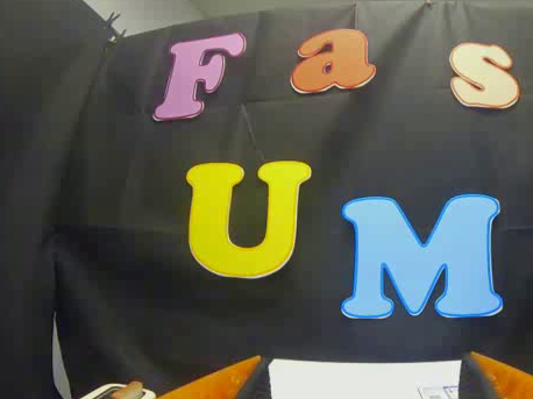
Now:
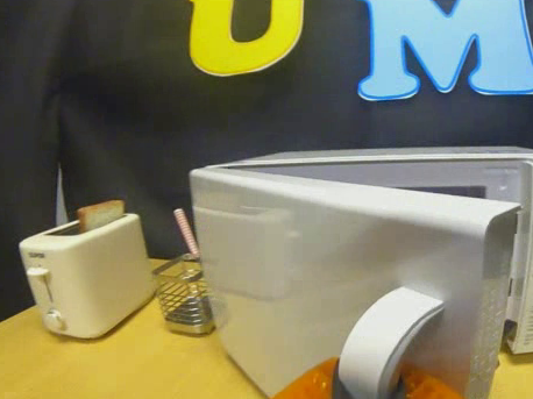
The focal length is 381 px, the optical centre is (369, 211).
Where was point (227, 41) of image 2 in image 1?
[225, 242]
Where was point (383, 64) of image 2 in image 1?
[364, 287]
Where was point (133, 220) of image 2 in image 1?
[151, 397]
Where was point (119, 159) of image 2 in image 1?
[116, 319]
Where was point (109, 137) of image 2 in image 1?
[108, 299]
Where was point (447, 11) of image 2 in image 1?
[423, 240]
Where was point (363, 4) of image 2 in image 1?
[350, 226]
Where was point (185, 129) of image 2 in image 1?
[184, 307]
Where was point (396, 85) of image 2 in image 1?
[374, 307]
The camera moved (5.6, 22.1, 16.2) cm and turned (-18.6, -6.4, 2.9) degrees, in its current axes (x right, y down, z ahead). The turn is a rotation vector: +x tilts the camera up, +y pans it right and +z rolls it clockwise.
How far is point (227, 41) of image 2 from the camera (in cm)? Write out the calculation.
Match in image 1: (225, 242)
Lens distortion: too large to triangulate
Depth ≈ 68.7 cm
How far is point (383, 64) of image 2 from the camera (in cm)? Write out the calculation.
Match in image 1: (364, 287)
Lens distortion: too large to triangulate
Depth ≈ 65.0 cm
